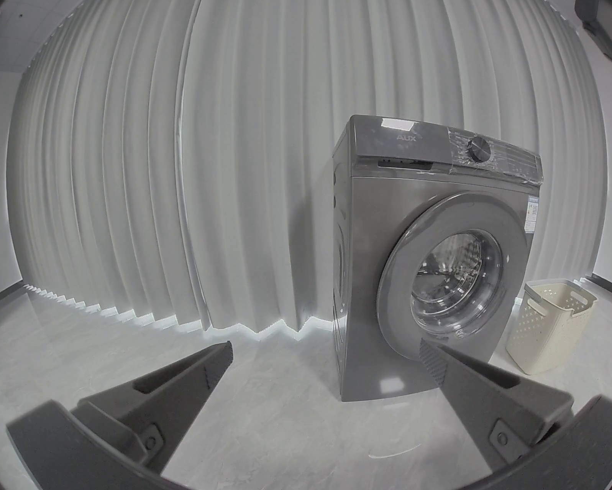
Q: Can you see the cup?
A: no
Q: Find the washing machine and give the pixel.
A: (372, 273)
